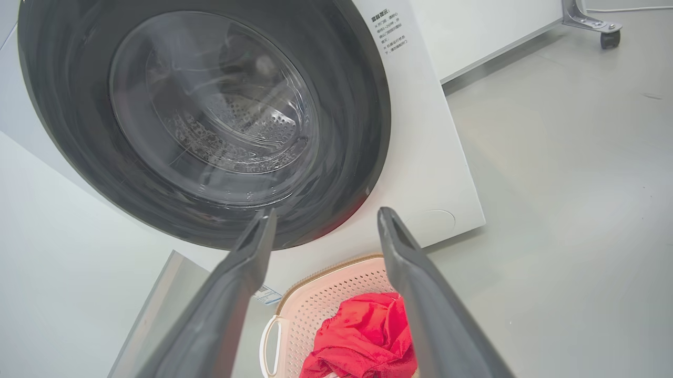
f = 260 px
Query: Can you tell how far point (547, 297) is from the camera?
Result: 42.7 centimetres
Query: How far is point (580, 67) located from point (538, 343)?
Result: 82.2 centimetres
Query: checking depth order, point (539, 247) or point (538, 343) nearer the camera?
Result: Point (538, 343)
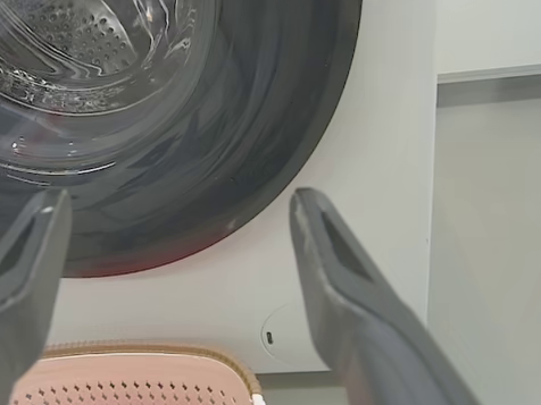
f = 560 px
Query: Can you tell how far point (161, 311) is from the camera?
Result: 56.4 centimetres
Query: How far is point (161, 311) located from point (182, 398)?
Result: 8.8 centimetres
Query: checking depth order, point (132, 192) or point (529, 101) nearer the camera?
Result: Point (132, 192)
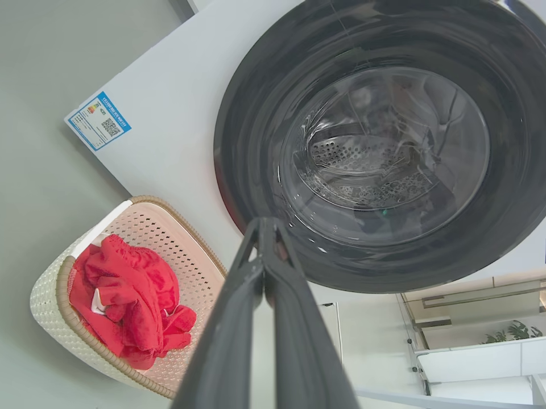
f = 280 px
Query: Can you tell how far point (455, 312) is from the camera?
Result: 393.3 centimetres
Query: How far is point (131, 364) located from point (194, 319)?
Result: 14.4 centimetres
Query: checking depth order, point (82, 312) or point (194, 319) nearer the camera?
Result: Point (82, 312)
